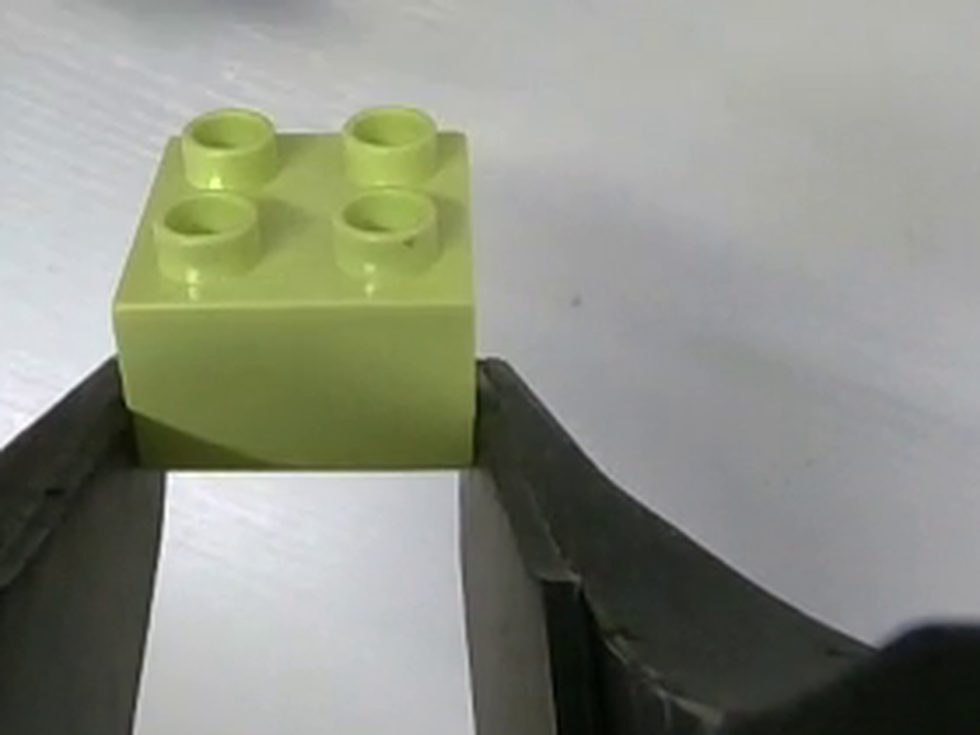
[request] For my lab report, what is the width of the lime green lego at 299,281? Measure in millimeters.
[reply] 31 millimeters
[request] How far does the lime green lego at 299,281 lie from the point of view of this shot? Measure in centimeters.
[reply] 11.9 centimeters
